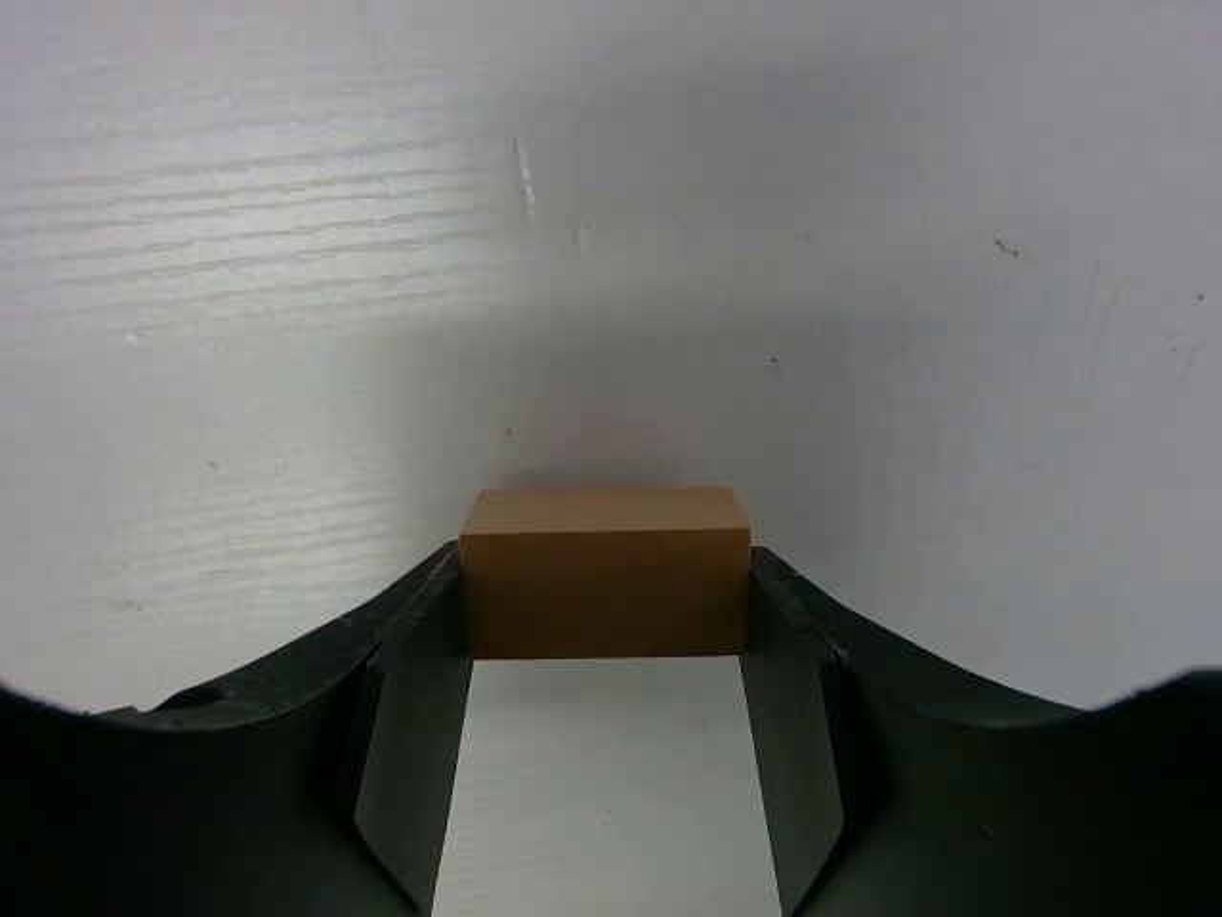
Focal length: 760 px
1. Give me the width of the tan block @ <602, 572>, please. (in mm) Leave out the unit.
32
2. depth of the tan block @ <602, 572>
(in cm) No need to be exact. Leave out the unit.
13
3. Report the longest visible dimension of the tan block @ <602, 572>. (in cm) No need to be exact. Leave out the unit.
5
